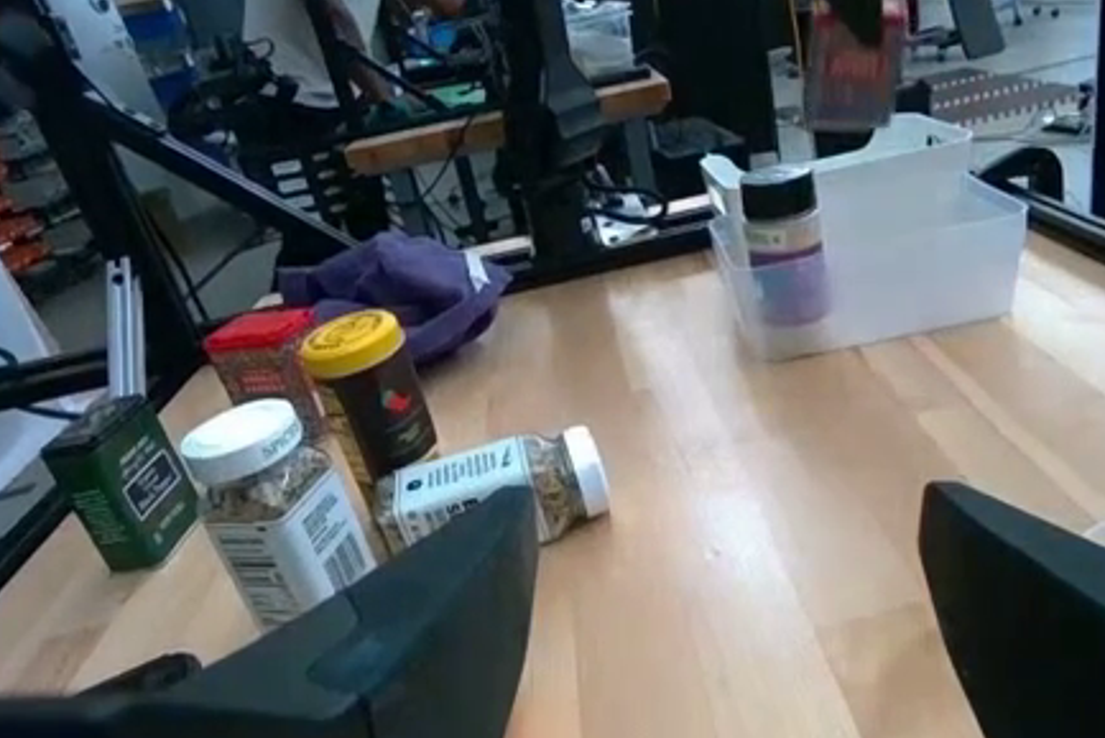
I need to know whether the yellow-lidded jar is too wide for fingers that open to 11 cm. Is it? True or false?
False.
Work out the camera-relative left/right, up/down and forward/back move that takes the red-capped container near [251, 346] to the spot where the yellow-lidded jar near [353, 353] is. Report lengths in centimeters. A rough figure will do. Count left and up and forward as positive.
(-12, -1, -14)
